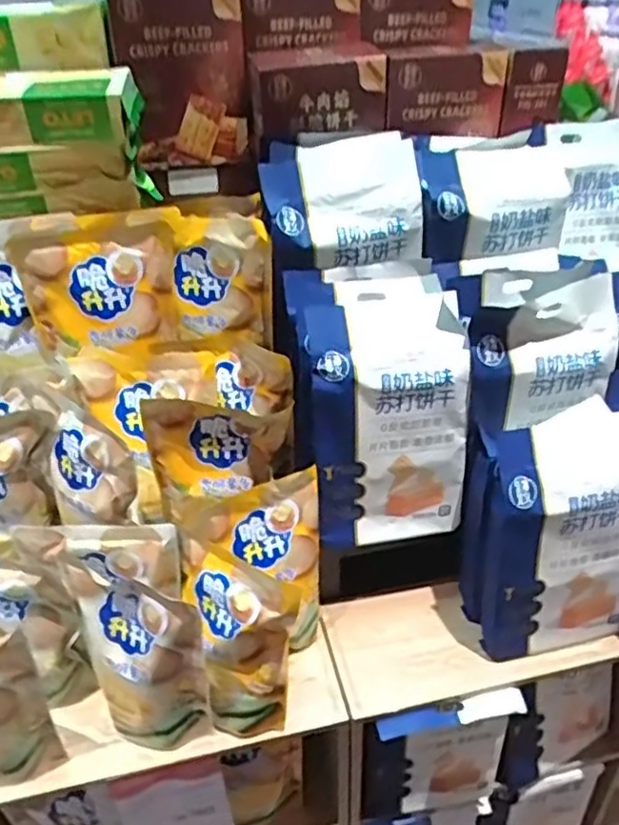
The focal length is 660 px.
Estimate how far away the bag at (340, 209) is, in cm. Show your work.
Opposite edges: (263, 200), (421, 200)
Physical size ~ 22.3 cm
Size in the image = 421 - 263 = 158 px
Depth = focal length * physical size / size in the image = 660 * 22.3 / 158 = 93.2 cm
